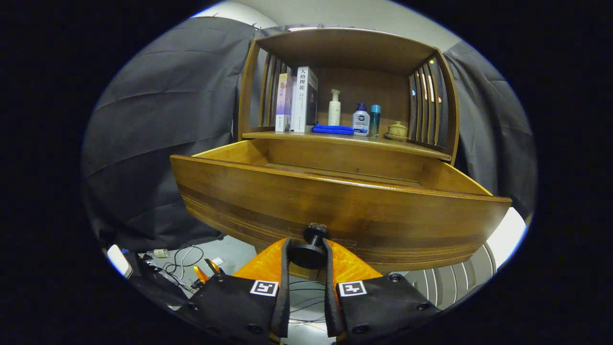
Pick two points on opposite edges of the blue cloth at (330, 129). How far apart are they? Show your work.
Actual span ≈ 13.6 cm
Opposite edges: (312, 128), (354, 131)
Apparent span = √((354 - 312)² + (131 - 128)²) = 42 px
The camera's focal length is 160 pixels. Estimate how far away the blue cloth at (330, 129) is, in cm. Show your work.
Distance = focal length × actual span / apparent span = 160 × 13.6 / 42 = 51.8 cm
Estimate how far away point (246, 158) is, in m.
0.387
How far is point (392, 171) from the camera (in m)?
0.416
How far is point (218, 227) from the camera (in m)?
0.210
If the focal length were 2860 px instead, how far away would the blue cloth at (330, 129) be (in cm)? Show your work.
Distance = focal length × actual span / apparent span = 2860 × 13.6 / 42 = 926.1 cm
